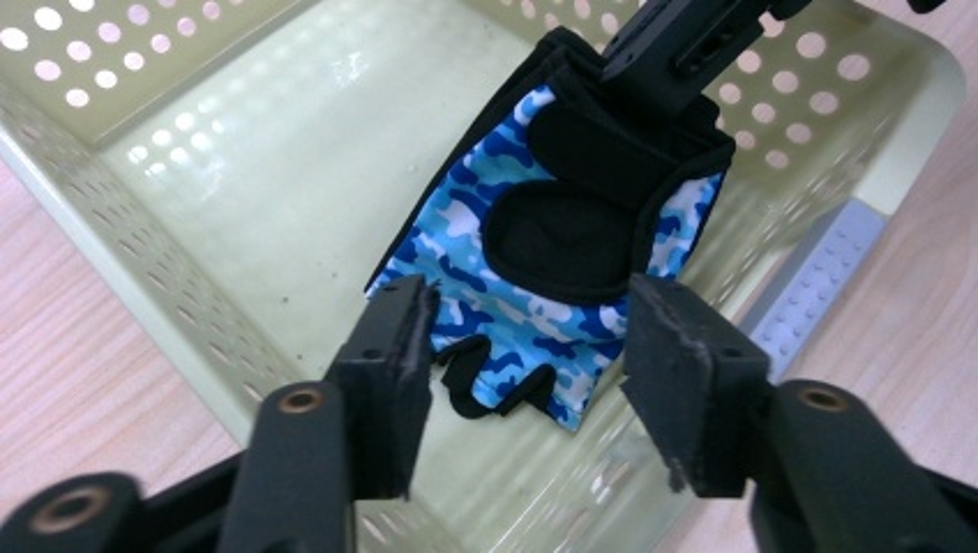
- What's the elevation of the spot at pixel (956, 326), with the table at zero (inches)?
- about 0.0 in
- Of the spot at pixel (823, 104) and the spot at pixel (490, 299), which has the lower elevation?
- the spot at pixel (490, 299)
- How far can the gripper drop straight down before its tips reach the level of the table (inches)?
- about 3.4 in
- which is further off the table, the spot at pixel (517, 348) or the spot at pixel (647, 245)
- the spot at pixel (647, 245)
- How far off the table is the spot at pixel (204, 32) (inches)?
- about 0.7 in
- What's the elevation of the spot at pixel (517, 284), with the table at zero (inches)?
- about 1.4 in
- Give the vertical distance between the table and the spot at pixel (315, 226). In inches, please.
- about 0.0 in
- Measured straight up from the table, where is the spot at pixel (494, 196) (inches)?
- about 2.1 in
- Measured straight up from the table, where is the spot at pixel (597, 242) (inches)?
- about 1.9 in
